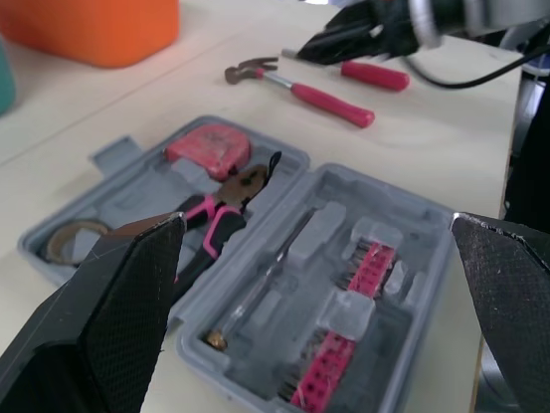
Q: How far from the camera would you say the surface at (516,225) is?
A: Looks like 3.2 in.
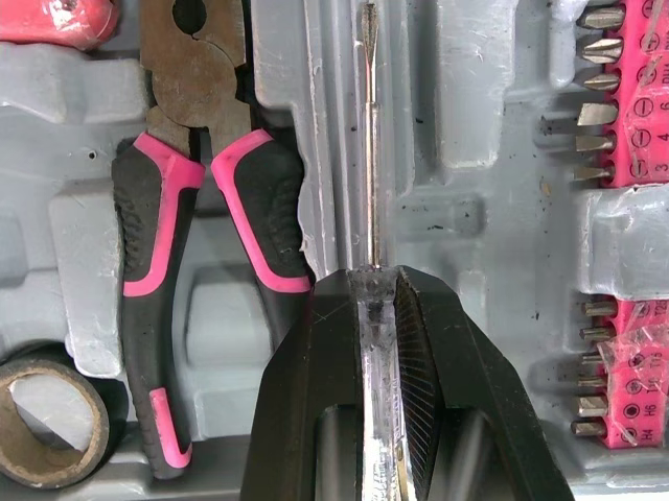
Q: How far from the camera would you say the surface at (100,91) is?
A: Looks like 4.2 in.
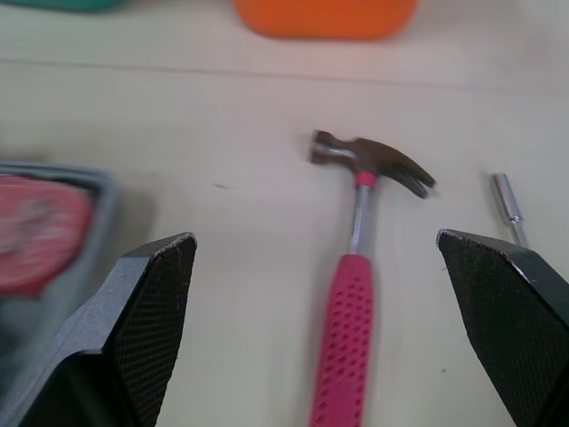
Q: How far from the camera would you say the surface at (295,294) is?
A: Looks like 6.8 in.
